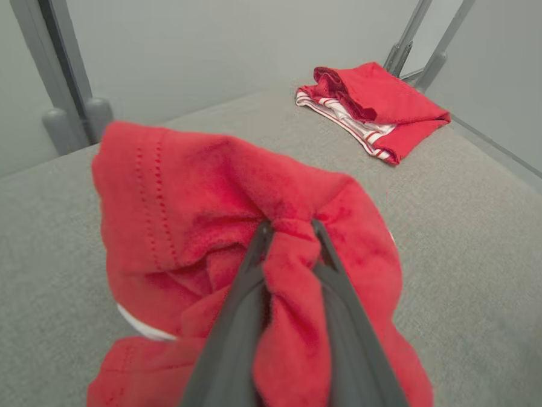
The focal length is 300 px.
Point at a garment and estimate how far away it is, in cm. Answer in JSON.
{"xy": [378, 107], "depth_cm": 38.9}
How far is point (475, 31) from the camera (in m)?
0.993
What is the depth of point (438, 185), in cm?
37.0
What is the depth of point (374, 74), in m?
0.471
